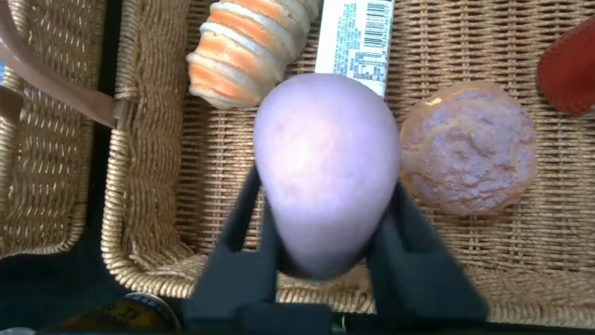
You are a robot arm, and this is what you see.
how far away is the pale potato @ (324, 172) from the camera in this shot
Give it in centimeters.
7.6cm
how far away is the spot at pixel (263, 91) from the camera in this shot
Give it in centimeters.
20.0cm
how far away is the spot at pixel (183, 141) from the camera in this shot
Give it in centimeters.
22.5cm
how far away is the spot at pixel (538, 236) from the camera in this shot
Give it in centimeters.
19.8cm
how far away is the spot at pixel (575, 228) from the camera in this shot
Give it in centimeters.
19.7cm
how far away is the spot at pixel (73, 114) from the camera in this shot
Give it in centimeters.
21.7cm
